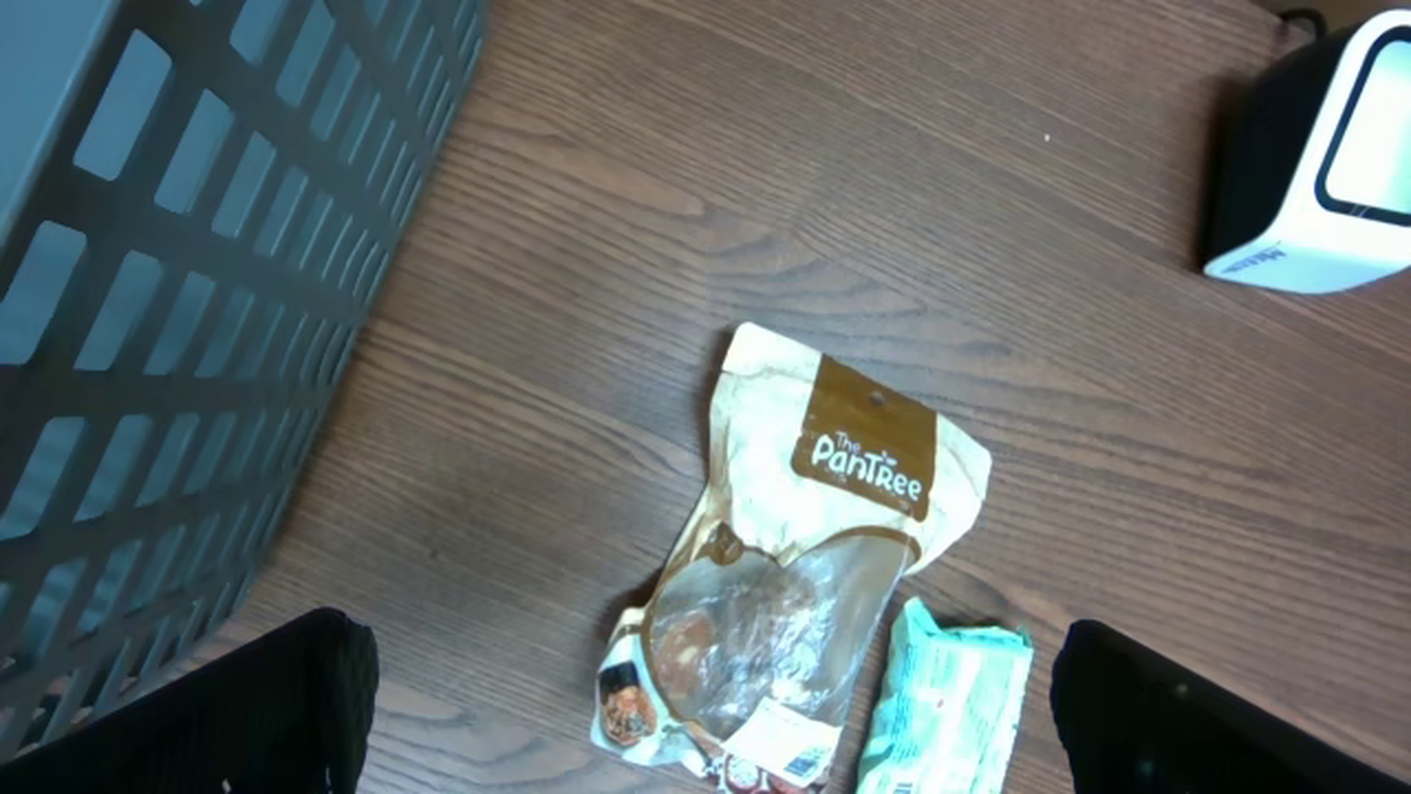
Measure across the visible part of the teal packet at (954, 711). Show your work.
Real size ≈ 7.2 cm
Edge pixels: (883, 694), (1016, 726)
Size in pixels = √((1016 − 883)² + (726 − 694)²) = 137 px
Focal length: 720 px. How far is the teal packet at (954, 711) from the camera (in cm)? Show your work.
Distance from the camera = focal length × real size ÷ size in pixels = 720 × 7.2 ÷ 137 = 37.8 cm
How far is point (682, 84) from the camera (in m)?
0.378
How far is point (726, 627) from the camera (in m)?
0.332
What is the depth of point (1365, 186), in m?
0.349
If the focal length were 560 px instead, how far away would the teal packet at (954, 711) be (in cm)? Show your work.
Distance from the camera = focal length × real size ÷ size in pixels = 560 × 7.2 ÷ 137 = 29.4 cm
